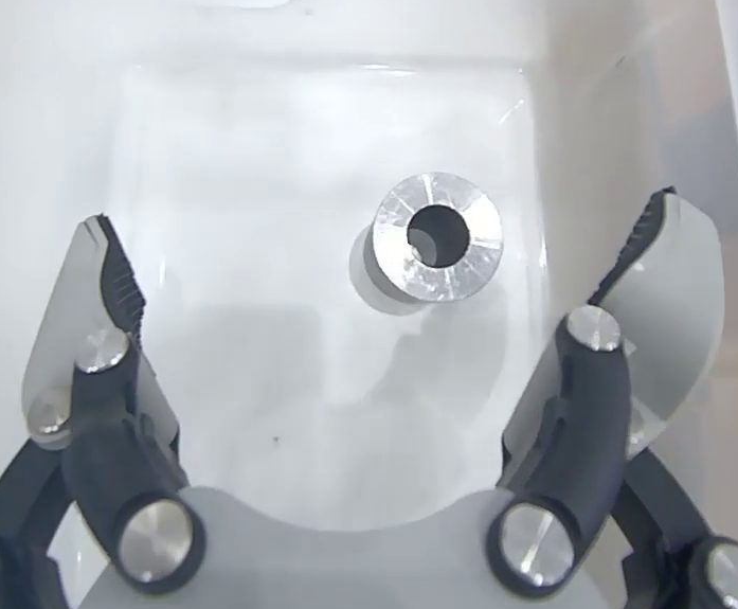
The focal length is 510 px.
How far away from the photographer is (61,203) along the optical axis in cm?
18.5

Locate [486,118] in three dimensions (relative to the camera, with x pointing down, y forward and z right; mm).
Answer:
(-74, 197, 46)

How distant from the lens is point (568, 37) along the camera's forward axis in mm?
168

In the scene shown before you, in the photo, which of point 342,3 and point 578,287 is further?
point 578,287

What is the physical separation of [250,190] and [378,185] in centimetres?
5.0

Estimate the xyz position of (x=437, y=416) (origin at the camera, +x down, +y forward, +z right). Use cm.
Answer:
(4.1, 19.6, 2.3)

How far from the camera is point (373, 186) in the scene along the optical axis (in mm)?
195

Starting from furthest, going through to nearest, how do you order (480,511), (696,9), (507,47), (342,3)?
(507,47), (342,3), (696,9), (480,511)

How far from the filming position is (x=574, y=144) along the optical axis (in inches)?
6.97

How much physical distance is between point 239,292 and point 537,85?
0.144 m

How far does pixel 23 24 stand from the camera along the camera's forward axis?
0.462ft

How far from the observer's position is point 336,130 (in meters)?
0.195

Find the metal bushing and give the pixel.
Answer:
(487,250)

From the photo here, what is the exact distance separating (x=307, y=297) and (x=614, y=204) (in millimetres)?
112

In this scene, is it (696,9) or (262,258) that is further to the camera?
(262,258)

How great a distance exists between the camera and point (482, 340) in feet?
0.645

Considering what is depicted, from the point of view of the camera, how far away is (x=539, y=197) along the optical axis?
19.6 centimetres

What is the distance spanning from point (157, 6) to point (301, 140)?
0.231ft
